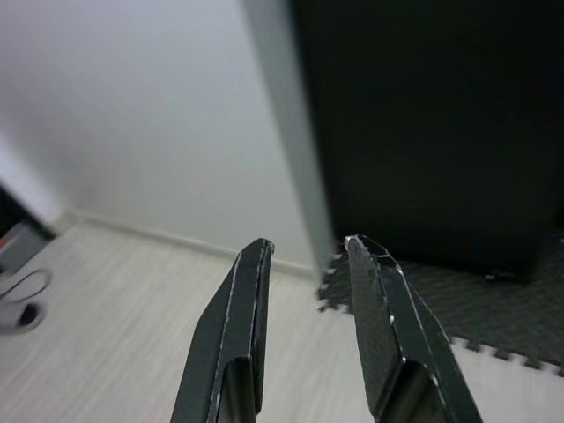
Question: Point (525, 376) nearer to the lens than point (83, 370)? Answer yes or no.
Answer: Yes

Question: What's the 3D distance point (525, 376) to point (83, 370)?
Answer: About 106.6 centimetres

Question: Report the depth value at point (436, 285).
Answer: About 91.7 centimetres

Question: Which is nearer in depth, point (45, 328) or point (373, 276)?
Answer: Point (373, 276)

